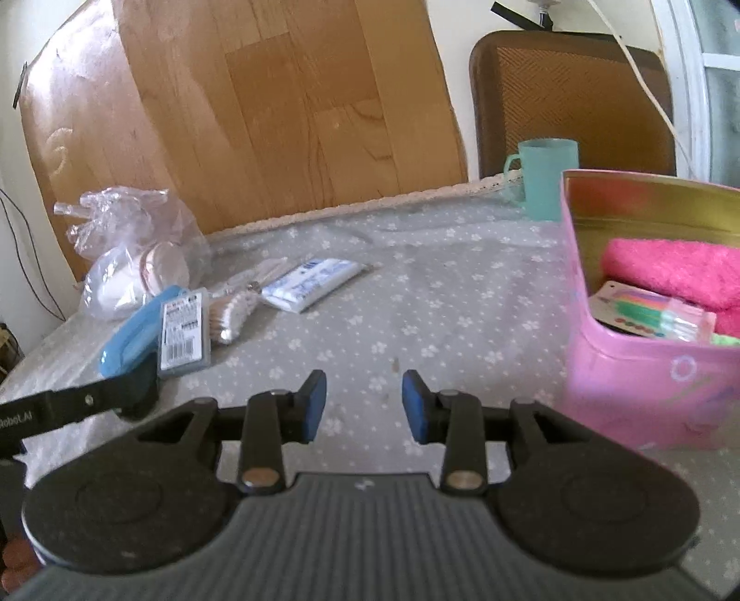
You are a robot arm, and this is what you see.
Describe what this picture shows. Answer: A black gripper faces a table with a flower-patterned cloth, holding a pink container on the right, a mug at the back, and a plastic bag and small packaged items on the left.
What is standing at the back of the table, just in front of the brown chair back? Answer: It is a mug with a handle.
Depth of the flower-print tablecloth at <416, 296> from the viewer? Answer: ~0.285 meters.
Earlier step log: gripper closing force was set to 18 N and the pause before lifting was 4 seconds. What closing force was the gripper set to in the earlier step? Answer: The gripper closing force was set to 18 N.
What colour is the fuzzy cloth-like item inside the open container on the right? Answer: It is bright pink.
